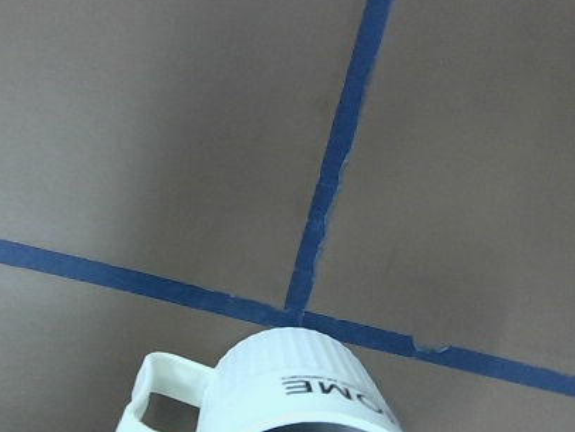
Q1. The surface at [221, 254] from the surface at [221, 48], distance? I need it in centimetres.
A1. 8.6 centimetres

Q2. I want to know how far the surface at [271, 353] is from the surface at [517, 179]. I need it in centimetres.
A2. 13.1 centimetres

Q3. distance camera the surface at [517, 179]
I need it in centimetres.
A3. 29.0 centimetres

Q4. The surface at [221, 254]: less than 15 centimetres from camera?
A4. no

